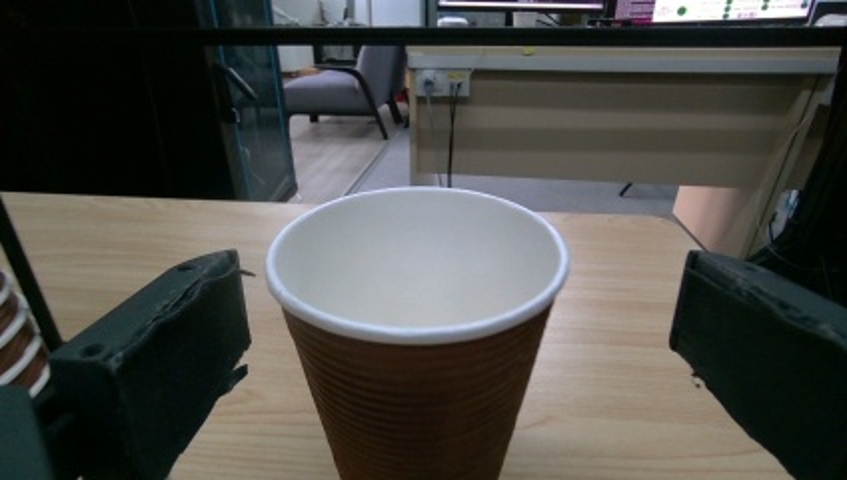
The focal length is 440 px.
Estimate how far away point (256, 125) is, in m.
1.693
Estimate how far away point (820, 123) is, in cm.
124.4
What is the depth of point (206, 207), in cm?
43.6
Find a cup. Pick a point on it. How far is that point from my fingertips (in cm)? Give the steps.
Where the fingertips would meet: pixel (456, 272), depth ≈ 11.2 cm
Cup: pixel (416, 273), depth ≈ 17.0 cm
Ahead = object depth - fingertip depth = 17.0 - 11.2 = 5.8 cm
Right of the fingertips ≈ -1.1 cm
Down from the fingertips ≈ 0.4 cm
Straight-line distance = √(ahead² + right² + down²) = √(5.8² + (-1.1)² + 0.4²) = 5.9 cm
